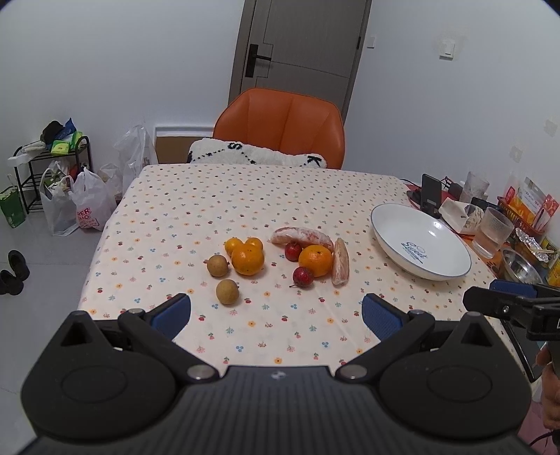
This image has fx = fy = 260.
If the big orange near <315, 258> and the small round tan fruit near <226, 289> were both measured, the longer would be the big orange.
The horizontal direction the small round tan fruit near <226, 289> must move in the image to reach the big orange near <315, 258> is right.
